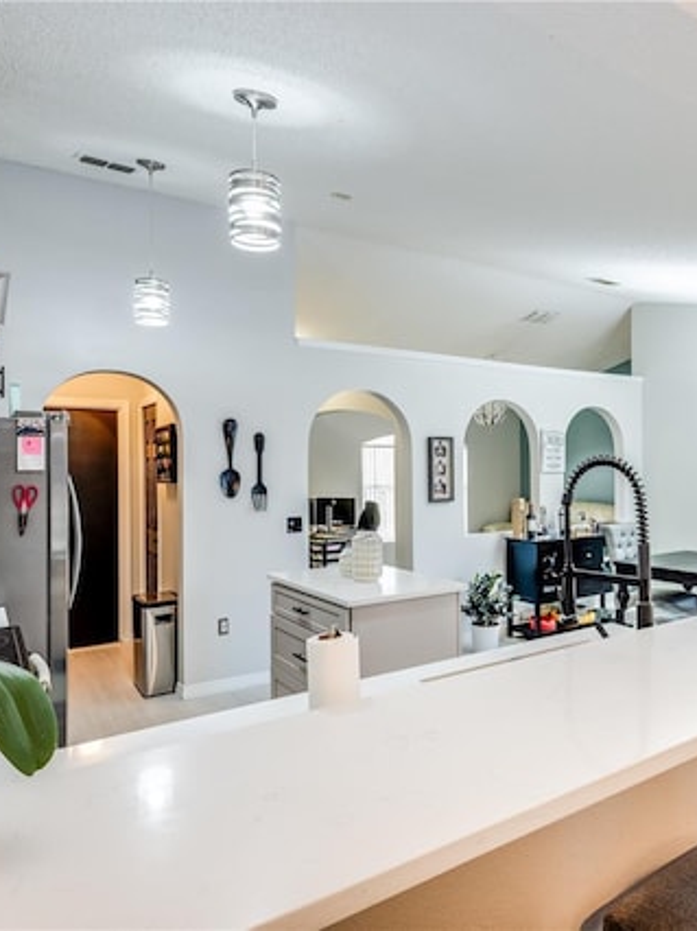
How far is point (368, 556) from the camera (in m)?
3.486
